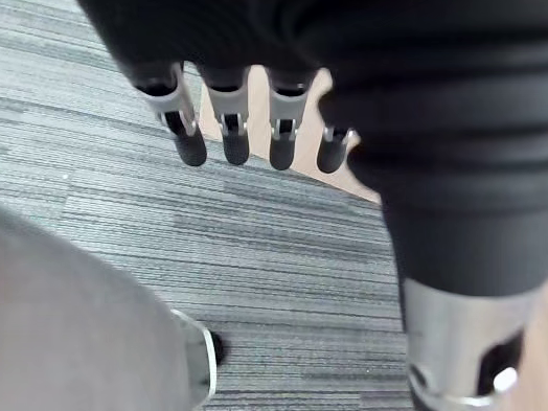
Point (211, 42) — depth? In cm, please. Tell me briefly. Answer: In this image, the depth of point (211, 42) is roughly 6.4cm.
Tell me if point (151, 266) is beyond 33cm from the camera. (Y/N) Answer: Y
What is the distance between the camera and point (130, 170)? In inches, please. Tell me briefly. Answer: The camera sees point (130, 170) at a depth of 20.1in.
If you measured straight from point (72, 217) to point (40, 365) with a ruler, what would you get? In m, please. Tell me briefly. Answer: The distance from point (72, 217) to point (40, 365) is 0.428m.
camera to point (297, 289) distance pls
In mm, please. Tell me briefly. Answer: Point (297, 289) is at a depth of 507mm.
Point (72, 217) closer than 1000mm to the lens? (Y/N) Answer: Y
